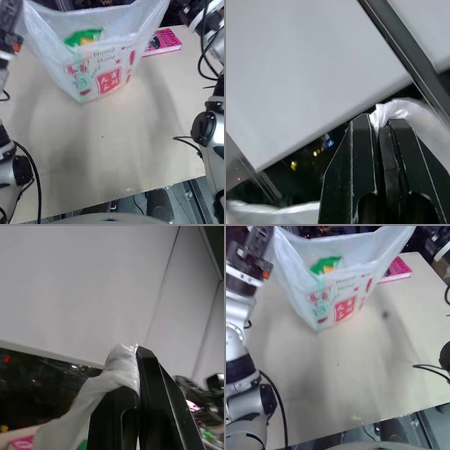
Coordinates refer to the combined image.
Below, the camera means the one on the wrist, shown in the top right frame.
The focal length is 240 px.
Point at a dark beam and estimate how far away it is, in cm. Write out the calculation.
Location: (401, 51)
Endpoints: (400, 61), (420, 47)
Size in pixels = √((420 - 400)² + (61 - 47)²) = 24 px
Actual size ≈ 6.8 cm
Distance from the camera = focal length · actual size / size in pixels = 240 · 6.8 / 24 = 68.0 cm
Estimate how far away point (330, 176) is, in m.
0.07
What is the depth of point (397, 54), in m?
0.71
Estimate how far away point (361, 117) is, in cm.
9.4
